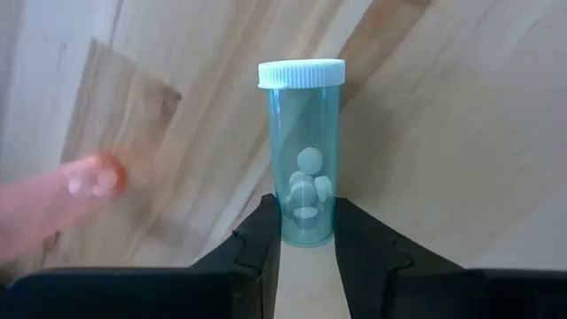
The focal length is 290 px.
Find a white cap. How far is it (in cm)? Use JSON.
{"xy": [310, 73], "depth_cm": 7.7}
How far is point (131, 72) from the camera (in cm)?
12.0
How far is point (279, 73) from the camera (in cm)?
7.9
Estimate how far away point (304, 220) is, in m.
0.10
